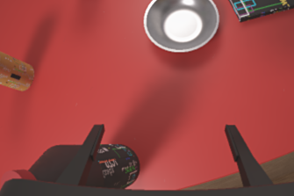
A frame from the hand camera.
You're looking through the wrist camera. How would you move to aim straight at the bowl at column 180, row 20? Answer: Shift it 2.6cm to the right and 0.7cm up.
my fingertips and the bottle at column 102, row 172, less than 5.2cm apart? Answer: nope
What is the distance between the camera and the bowl at column 180, row 20? Answer: Maybe 33.2cm.
